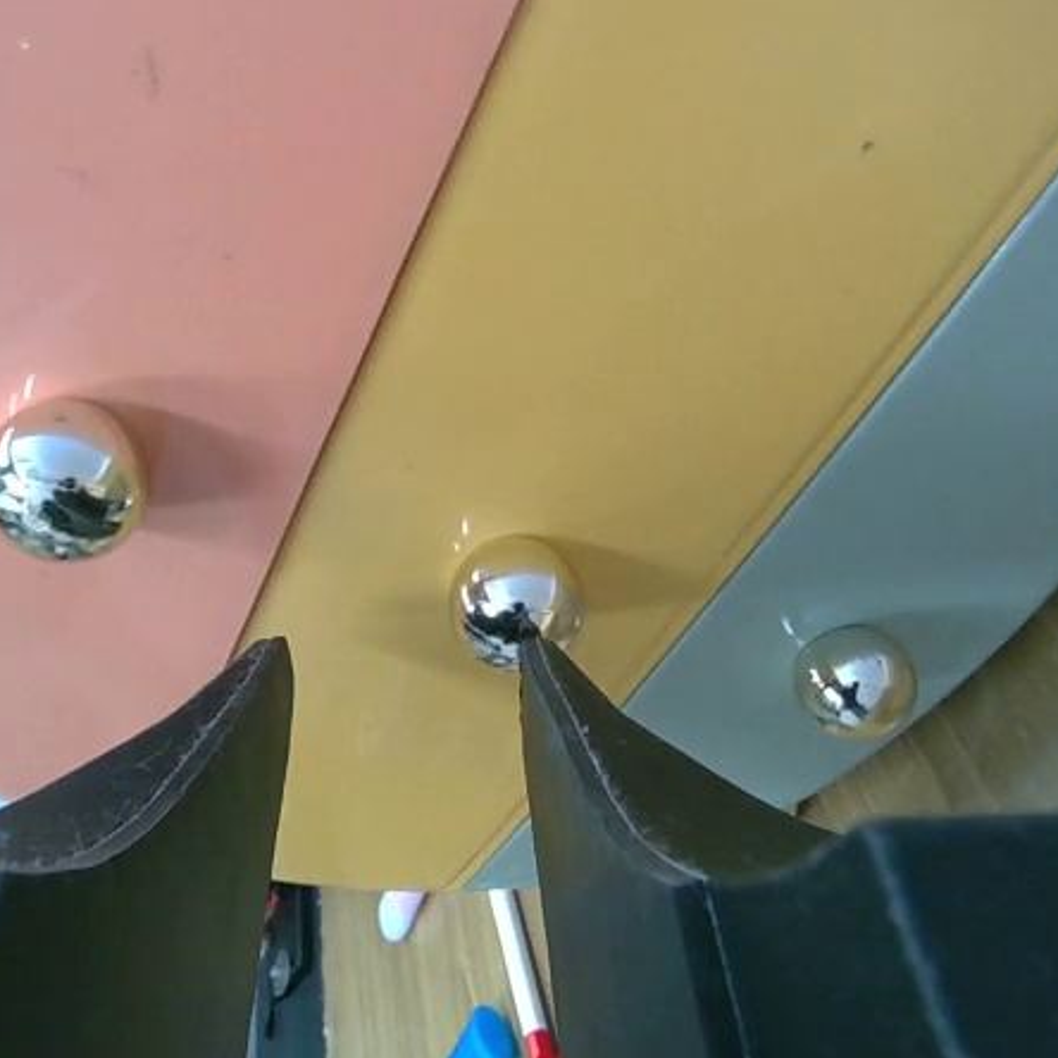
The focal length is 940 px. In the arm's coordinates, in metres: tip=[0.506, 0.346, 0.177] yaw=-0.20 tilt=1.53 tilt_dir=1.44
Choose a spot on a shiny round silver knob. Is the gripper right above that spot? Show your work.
Shiny round silver knob: pixel (856, 682)
Going straight down, the gripper lands at: (1037, 798)
Offset right in the picture ≈ 0.006 m (as if seen from straight overhead; perspective puts the point's pixel left of the landing spot)
Offset up in the picture ≈ 0.014 m
Picture right, in the arm's axes = (cos(yaw), sin(yaw)) = (cos(-0.20), sin(-0.20)) = (0.980, -0.199)
Picture up, in the arm's axes = (-sin(yaw), cos(yaw)) = (0.199, 0.980)
Move = offset right × picture right + offset up × picture up = 0.006 × (0.980, -0.199) + 0.014 × (0.199, 0.980) = (0.009, 0.013) m
Goal = tip + move = (0.506, 0.346) + (0.009, 0.013) = (0.515, 0.359) m
Distance to move = √(0.009² + 0.013²) = 0.016 m
Lined up (within 0.02 m)? 0.016 < 0.02, so yes
